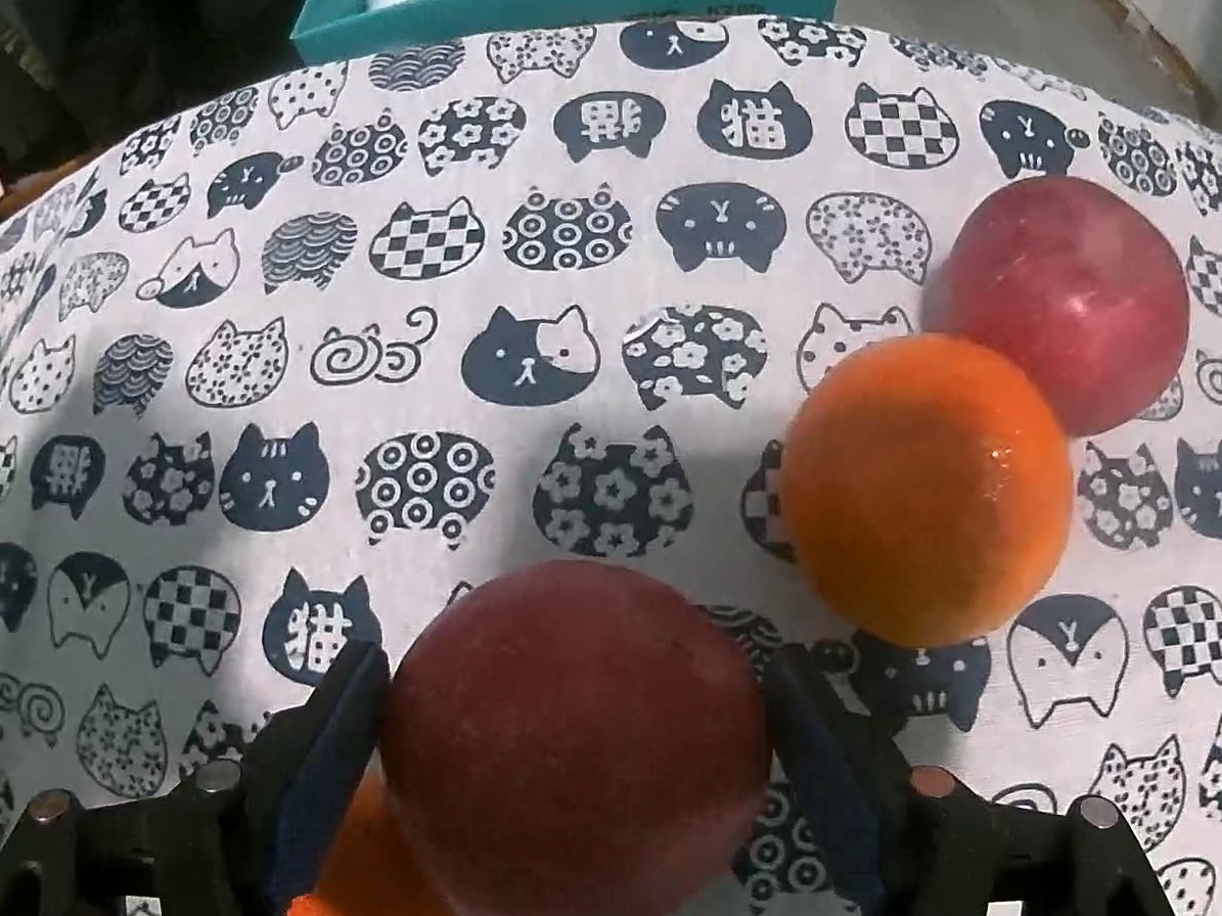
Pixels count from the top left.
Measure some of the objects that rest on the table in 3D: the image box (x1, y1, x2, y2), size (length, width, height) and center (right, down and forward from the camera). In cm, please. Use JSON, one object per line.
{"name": "orange fruit", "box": [779, 334, 1073, 648], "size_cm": [6.0, 5.4, 5.9], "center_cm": [6.4, 1.1, 12.9]}

